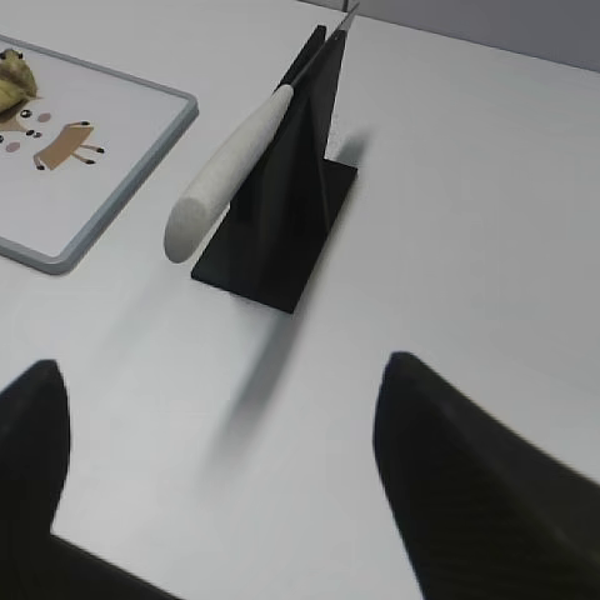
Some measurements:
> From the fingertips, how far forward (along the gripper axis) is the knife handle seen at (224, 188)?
Around 18.3 cm to go.
